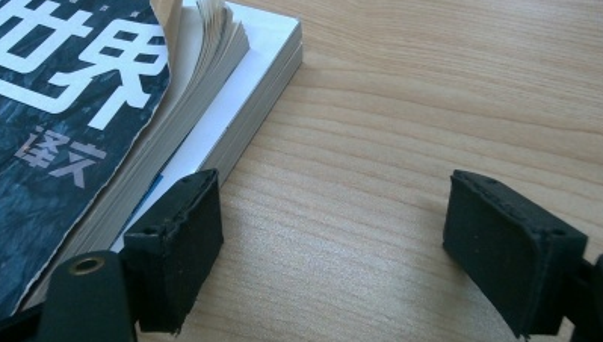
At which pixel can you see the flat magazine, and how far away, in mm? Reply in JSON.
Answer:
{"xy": [76, 102], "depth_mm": 95}

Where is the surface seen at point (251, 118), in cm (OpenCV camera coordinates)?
(-1.7, -1.8, 11.5)

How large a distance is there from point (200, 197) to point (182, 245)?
1.2cm

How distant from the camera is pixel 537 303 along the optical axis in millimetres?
59

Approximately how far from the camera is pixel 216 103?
4.15 inches

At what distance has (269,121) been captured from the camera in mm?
125

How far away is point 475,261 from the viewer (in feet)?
0.249

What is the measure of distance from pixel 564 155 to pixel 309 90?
97 mm

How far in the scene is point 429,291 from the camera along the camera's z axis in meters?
0.097

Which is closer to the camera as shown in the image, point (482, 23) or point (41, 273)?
point (41, 273)

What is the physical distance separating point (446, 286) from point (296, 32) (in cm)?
10.1

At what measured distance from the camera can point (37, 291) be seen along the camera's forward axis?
0.071 metres

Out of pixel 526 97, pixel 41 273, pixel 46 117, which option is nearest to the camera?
pixel 41 273

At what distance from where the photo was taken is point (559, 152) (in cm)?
11.7

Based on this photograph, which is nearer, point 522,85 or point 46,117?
point 46,117

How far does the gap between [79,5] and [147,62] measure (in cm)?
4.7

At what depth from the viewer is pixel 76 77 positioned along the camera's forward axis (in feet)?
0.329

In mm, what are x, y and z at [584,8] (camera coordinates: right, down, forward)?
(132, -76, 151)
